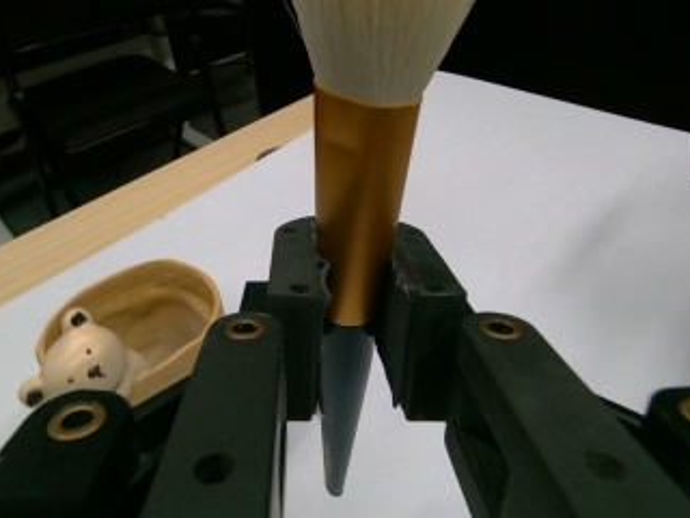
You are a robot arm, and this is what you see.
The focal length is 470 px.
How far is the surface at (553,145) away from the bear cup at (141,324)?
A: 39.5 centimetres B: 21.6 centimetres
A
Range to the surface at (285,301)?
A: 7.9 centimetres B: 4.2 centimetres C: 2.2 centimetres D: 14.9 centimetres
A
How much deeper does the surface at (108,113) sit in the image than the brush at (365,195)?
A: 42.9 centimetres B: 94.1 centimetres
B
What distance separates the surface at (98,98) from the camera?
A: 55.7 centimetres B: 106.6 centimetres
B
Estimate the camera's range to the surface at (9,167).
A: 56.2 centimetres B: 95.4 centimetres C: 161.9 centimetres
C
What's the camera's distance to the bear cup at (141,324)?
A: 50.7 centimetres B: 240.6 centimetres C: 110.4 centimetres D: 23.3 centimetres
D
